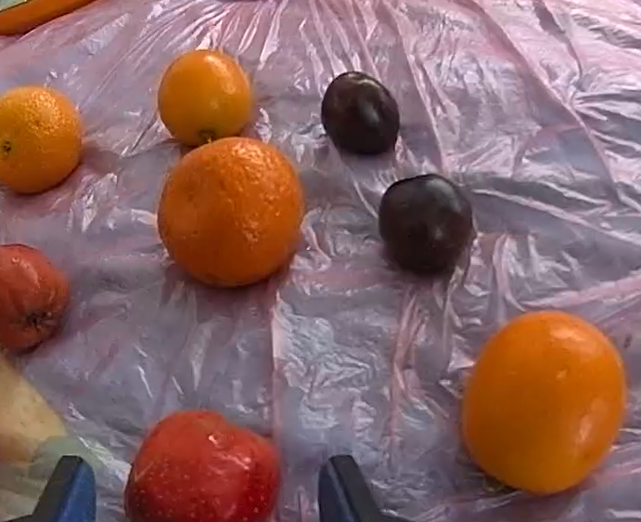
Input: Give the depth of the surface at <51, 504> relative to the camera. Measure in mm. No need to be exact.
Output: 88
Input: In this picture, how far from the camera is the surface at <13, 493> in mm? No need to be exact.
Output: 123
Input: i need the depth for the surface at <296, 237>
Measure in mm. No need to be exact.
Output: 169
Input: Which of the surface at <301, 417> and the surface at <324, 286> is at the greater distance from the camera?
Output: surface at <324, 286>
Input: Report the depth value at the surface at <368, 405>. Measure in mm. No need to be exact.
Output: 135
